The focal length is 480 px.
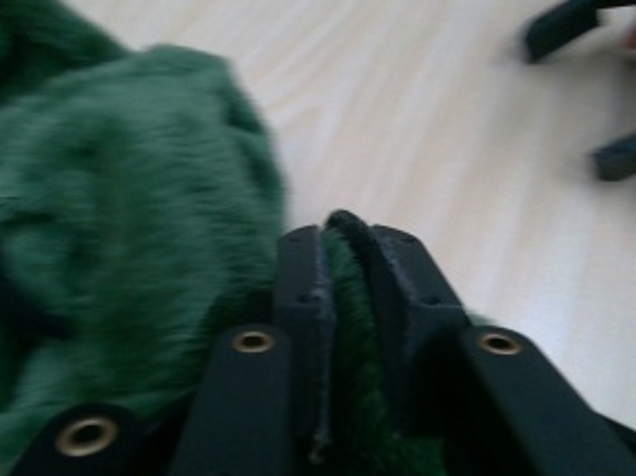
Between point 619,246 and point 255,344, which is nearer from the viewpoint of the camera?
point 255,344

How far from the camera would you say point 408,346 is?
0.258 feet

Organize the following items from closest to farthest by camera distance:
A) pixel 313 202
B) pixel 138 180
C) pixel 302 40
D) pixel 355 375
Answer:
pixel 355 375 < pixel 138 180 < pixel 313 202 < pixel 302 40

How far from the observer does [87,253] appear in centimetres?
12.4

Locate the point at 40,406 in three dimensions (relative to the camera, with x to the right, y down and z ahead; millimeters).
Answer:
(-59, 36, 100)

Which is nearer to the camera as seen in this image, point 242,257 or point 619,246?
point 242,257

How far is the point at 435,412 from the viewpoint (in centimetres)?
7.9

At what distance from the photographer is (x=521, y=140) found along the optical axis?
0.235 meters

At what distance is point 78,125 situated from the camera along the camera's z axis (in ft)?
0.399

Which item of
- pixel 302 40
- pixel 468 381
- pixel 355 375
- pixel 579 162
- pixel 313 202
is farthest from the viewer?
pixel 302 40

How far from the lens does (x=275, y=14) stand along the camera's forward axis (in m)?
0.261

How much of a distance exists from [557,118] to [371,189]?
0.373 feet

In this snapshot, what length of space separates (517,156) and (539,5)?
0.132 meters

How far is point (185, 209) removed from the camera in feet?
0.337

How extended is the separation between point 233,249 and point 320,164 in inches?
4.65

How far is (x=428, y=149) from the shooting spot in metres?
0.224

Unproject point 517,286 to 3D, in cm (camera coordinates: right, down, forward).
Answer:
(7.8, 1.9, 19.2)

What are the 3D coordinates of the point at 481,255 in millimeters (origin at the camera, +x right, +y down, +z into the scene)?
(66, 7, 197)

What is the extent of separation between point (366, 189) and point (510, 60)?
0.425ft

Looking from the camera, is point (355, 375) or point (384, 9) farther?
point (384, 9)

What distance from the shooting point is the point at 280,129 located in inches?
8.57

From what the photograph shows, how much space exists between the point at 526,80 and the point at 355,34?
0.311 ft

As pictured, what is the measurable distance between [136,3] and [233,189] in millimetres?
202
